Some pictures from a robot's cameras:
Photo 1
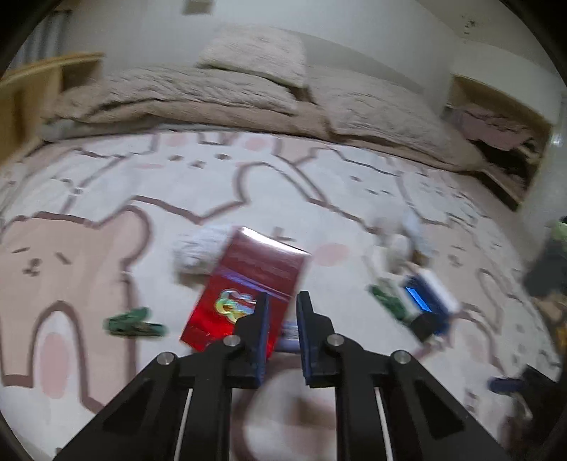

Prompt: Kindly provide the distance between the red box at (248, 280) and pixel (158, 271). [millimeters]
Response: approx. 108 mm

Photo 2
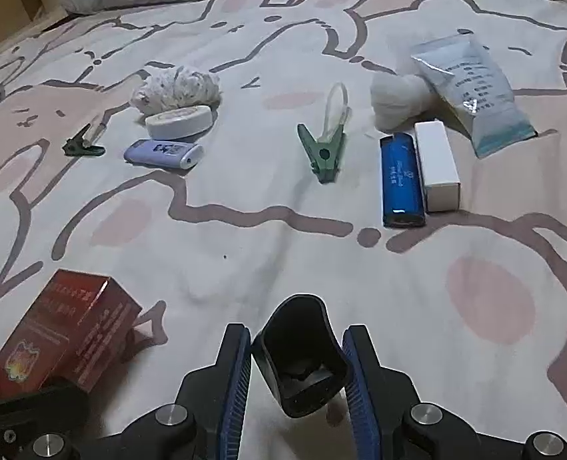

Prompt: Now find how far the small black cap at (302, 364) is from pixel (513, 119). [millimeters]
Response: approx. 237 mm

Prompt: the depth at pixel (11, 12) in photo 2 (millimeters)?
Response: approx. 879 mm

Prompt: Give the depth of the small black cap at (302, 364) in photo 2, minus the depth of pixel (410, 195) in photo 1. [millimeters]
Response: -305 mm

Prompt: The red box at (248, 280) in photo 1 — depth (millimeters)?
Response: approx. 127 mm

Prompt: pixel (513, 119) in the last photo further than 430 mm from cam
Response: no

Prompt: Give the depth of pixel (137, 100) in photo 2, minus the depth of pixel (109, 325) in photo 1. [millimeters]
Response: 220 mm

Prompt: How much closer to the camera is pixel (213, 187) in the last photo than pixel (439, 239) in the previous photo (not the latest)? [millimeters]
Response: 60 mm

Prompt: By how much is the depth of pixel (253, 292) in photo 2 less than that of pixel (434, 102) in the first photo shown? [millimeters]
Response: 739 mm

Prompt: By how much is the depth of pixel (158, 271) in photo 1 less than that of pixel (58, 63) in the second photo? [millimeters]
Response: 395 mm

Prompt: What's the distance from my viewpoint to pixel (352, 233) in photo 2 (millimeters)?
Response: approx. 209 mm

